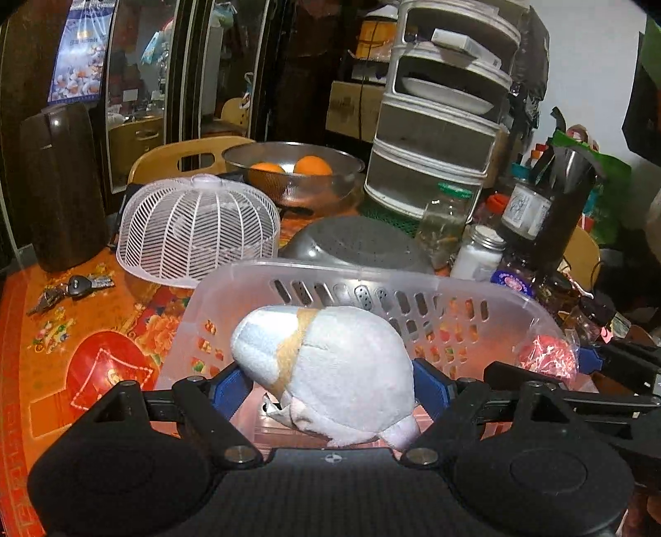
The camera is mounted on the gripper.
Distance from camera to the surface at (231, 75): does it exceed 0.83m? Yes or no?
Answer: Yes
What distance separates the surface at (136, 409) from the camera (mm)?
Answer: ~68mm
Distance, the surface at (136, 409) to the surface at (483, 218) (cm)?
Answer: ~52.4cm
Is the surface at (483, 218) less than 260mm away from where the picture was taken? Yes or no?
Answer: No
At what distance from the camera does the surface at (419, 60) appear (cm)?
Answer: ~38.8cm
